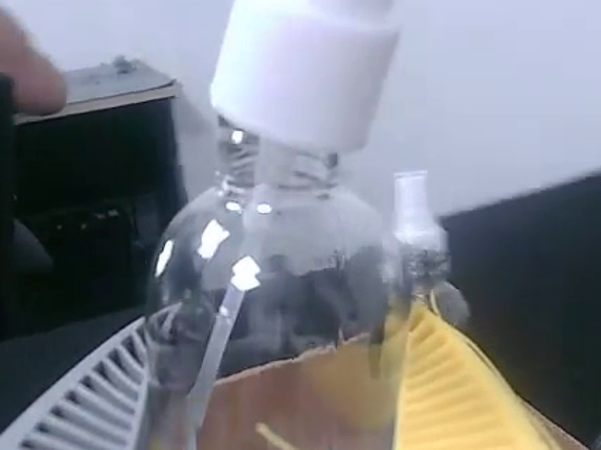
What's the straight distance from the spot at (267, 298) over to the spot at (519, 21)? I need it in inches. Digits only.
33
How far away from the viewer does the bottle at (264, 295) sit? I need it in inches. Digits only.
4
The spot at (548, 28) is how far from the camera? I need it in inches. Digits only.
31
